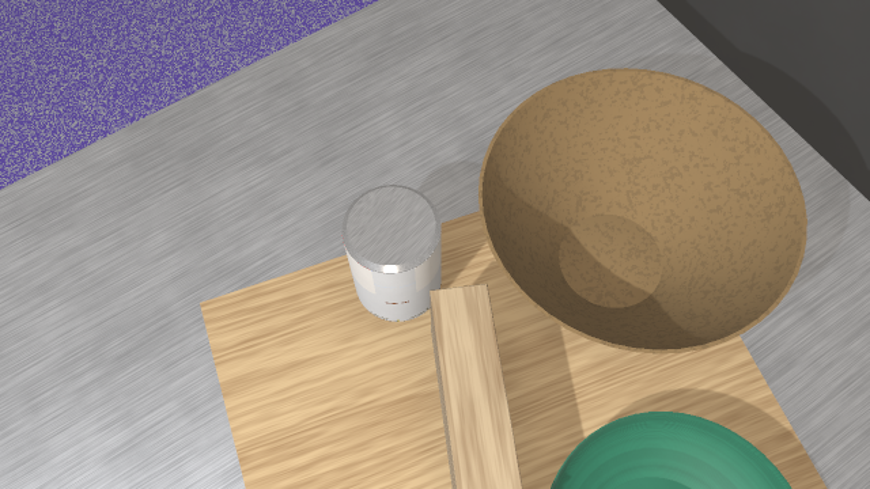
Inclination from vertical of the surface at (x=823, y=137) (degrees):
0
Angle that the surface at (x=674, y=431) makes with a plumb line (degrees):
36
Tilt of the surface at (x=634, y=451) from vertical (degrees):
50
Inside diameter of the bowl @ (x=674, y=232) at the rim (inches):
9.3
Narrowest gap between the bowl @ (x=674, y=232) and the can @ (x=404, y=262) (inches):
1.2
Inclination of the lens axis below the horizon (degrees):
64
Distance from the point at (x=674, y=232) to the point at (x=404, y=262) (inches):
10.2
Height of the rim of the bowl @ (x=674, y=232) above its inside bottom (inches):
4.4
